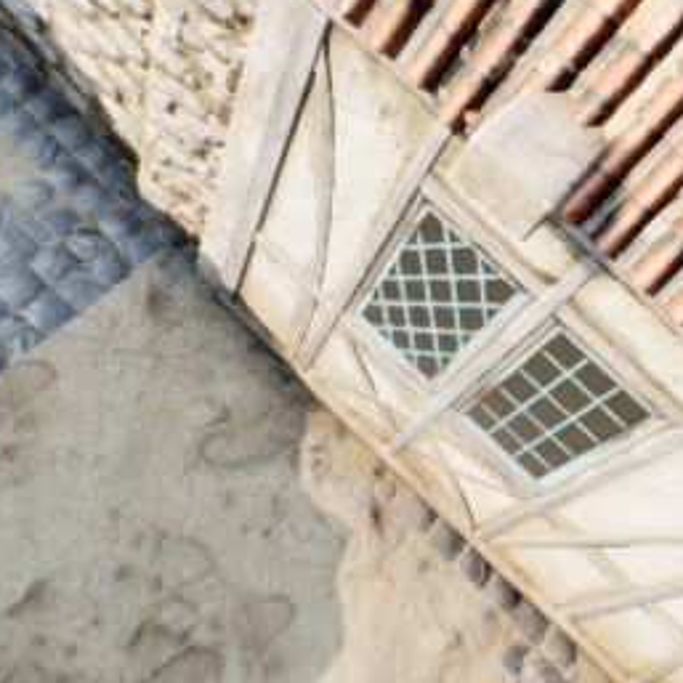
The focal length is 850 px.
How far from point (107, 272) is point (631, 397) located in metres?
3.55

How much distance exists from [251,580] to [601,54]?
11.9 feet

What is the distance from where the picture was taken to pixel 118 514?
520 cm

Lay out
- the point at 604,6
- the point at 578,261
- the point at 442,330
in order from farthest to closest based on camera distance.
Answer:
the point at 442,330 → the point at 578,261 → the point at 604,6

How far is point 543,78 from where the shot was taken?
2973mm

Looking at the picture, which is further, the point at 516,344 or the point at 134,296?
the point at 134,296

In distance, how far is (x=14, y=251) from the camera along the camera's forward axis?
5639mm

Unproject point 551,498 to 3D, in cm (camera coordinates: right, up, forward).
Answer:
(115, -82, 455)

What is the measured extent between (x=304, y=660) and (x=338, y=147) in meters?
2.99

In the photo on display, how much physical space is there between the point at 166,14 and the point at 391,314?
1.92 metres

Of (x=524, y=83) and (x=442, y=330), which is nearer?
(x=524, y=83)

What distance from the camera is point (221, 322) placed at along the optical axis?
19.0ft

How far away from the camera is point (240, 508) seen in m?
5.37

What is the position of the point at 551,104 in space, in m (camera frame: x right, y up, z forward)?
(0.77, 0.87, 2.97)

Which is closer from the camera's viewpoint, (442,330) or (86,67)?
(442,330)

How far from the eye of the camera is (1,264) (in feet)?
18.3

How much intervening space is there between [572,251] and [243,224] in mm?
2205

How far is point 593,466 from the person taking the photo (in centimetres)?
414

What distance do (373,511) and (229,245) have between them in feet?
6.27

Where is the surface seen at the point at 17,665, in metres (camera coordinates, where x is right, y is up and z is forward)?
(-1.63, -1.64, 4.81)

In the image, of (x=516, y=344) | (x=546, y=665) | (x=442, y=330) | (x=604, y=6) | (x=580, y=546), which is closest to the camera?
(x=604, y=6)

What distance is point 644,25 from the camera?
2.88m

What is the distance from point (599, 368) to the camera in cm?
362
